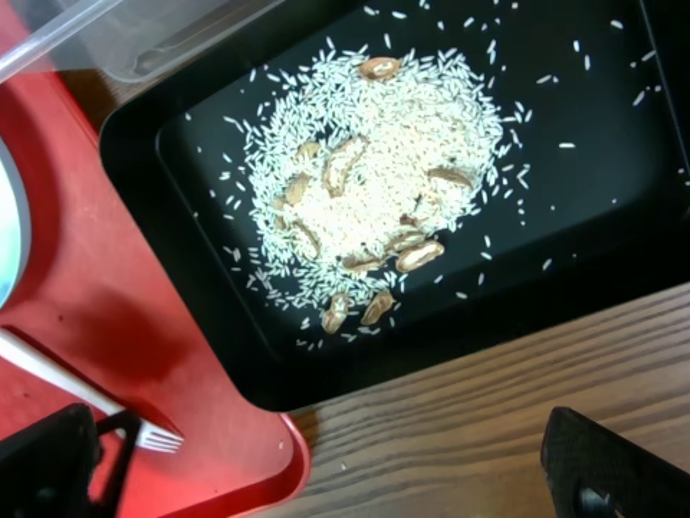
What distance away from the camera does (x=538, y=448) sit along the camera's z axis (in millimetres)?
301

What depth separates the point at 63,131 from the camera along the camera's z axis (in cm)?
26.7

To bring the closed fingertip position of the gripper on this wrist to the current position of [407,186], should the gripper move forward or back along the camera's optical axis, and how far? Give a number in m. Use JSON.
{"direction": "forward", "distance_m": 0.156}

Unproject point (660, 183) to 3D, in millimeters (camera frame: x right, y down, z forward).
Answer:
(157, -38, 240)

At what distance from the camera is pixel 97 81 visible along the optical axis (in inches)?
10.12

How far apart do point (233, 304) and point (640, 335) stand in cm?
23.5

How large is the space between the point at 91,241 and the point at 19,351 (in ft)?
0.360

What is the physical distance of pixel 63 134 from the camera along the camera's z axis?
0.267 meters

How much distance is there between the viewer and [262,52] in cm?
23.1

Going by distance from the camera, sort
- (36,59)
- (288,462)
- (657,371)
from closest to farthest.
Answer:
(36,59) < (657,371) < (288,462)

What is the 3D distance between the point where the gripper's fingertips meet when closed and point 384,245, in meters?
0.176

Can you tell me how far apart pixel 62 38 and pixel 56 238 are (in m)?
0.179

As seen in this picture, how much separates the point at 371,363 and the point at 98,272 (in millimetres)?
187

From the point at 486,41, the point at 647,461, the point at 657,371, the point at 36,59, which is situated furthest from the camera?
the point at 657,371

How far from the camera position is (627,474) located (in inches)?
2.86

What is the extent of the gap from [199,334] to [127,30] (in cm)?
18.4

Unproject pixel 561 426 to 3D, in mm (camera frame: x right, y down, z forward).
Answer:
(41, 32, 91)

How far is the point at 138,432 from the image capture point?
295 millimetres

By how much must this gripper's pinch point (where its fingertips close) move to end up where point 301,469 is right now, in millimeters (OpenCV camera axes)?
(-25, 110, 224)

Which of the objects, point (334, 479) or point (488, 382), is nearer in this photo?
point (488, 382)

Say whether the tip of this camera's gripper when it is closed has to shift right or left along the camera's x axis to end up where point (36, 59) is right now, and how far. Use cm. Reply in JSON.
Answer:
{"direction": "left", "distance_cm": 10.5}

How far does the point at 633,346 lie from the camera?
27.1 centimetres

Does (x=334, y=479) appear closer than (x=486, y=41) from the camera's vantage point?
No

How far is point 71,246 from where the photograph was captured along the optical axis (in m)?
0.293

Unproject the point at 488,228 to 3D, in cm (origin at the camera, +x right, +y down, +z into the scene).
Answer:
(7.7, -1.7, 25.6)

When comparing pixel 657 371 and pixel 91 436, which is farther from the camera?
pixel 657 371

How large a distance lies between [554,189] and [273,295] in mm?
167
